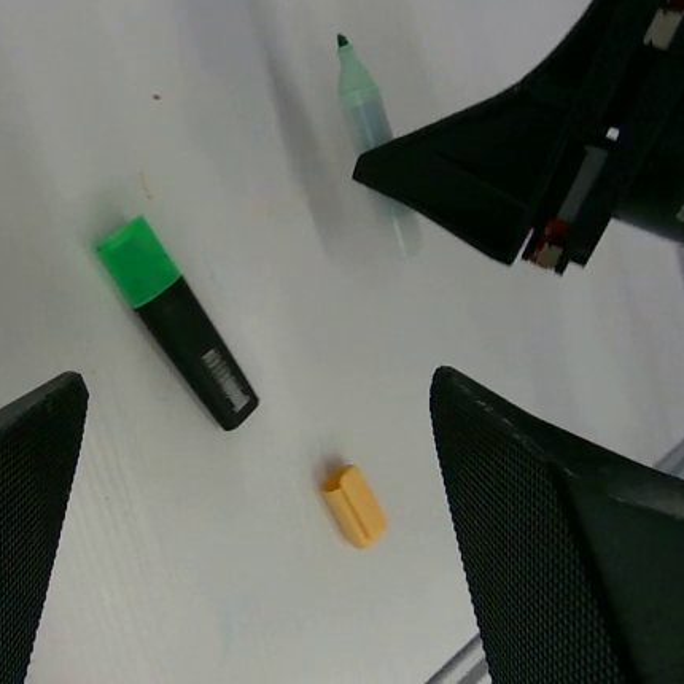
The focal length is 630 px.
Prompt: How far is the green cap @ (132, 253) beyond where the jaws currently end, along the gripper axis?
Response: around 105mm

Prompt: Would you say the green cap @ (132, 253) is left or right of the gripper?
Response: left

